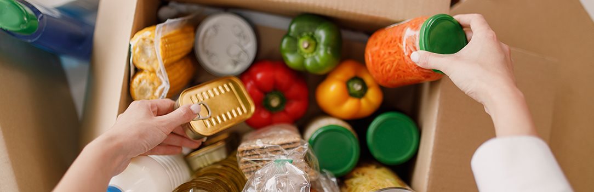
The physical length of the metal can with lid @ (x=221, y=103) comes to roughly 9 centimeters.
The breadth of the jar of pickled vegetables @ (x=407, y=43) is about 7 centimeters.
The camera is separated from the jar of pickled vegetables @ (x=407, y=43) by 54 centimeters.
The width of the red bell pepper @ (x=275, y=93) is 10 centimeters.
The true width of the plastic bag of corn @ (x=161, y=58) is 11 centimeters.
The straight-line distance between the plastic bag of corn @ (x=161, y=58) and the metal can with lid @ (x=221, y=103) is 9 centimeters.
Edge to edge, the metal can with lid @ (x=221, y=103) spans 6 centimeters.
